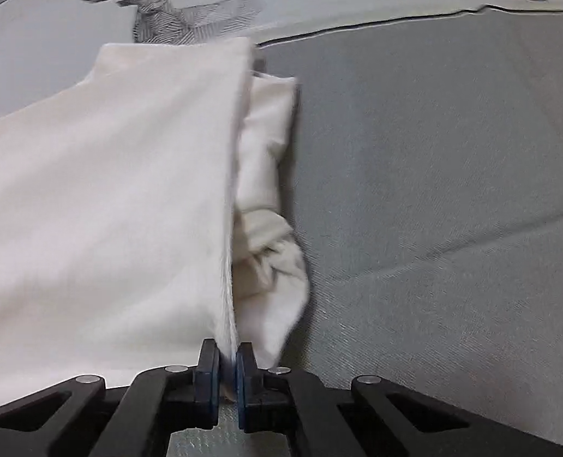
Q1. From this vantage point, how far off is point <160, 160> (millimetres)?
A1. 207 mm

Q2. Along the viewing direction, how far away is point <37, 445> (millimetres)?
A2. 55 mm

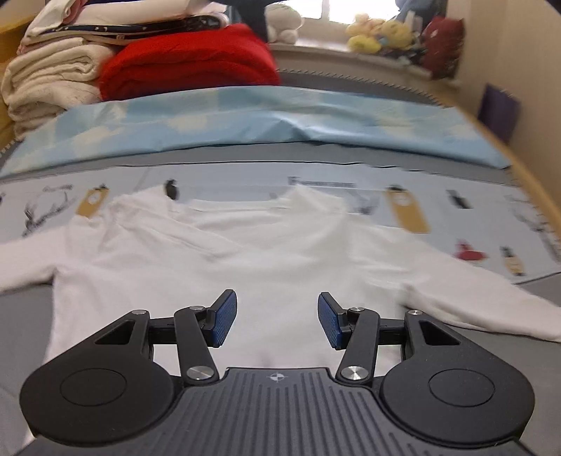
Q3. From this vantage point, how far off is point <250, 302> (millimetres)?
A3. 314 mm

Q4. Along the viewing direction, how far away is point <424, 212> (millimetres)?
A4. 449 mm

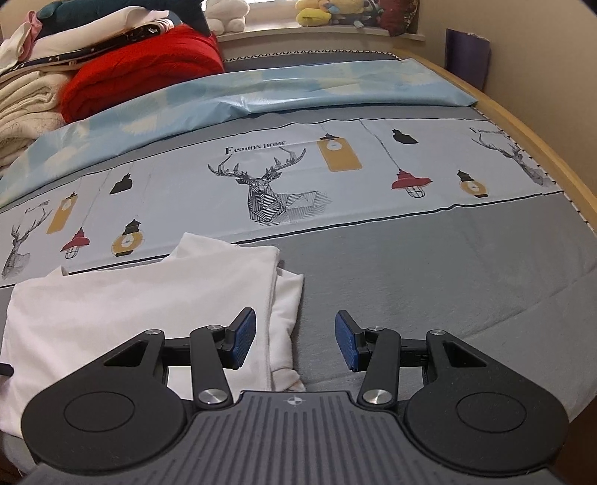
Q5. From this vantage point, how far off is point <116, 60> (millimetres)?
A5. 566 mm

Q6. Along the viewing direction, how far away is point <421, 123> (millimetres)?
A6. 591 mm

